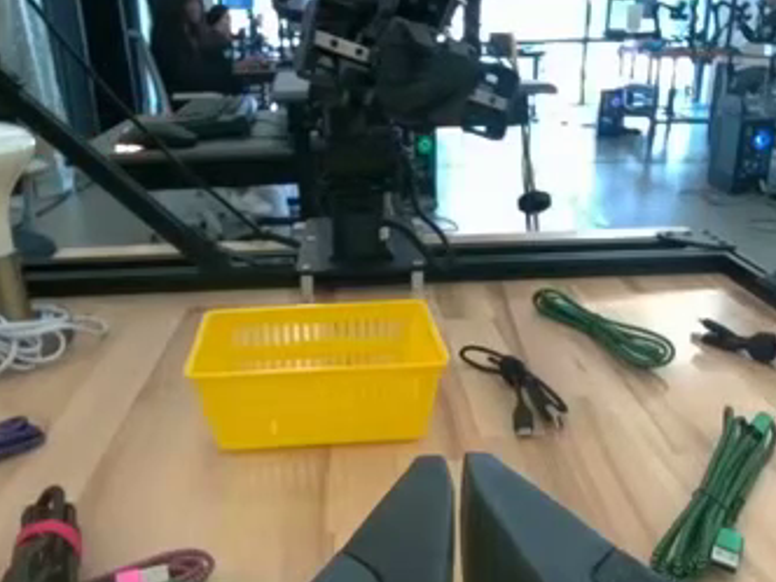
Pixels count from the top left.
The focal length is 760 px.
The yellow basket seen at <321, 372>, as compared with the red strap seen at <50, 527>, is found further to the right in the image.
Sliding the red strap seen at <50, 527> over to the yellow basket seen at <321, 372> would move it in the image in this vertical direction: up.
